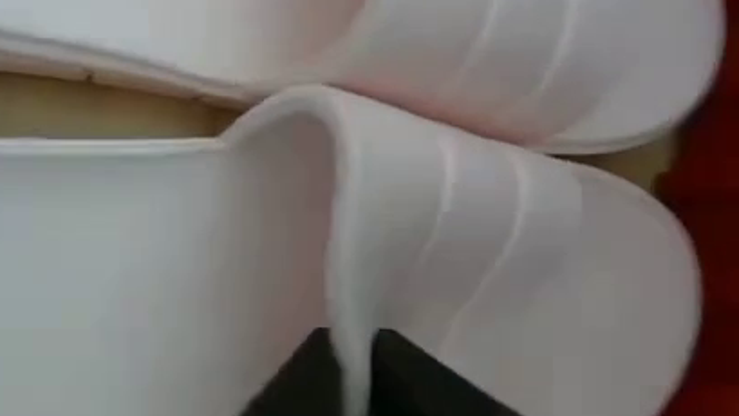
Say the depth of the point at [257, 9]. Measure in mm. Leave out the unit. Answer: 132
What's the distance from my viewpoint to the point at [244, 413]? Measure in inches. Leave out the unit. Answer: 2.7
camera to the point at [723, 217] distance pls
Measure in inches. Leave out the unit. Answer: 7.2
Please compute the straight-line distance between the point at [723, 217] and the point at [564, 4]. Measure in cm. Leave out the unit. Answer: 9.1
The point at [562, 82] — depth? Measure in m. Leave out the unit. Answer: 0.146
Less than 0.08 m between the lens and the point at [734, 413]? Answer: no
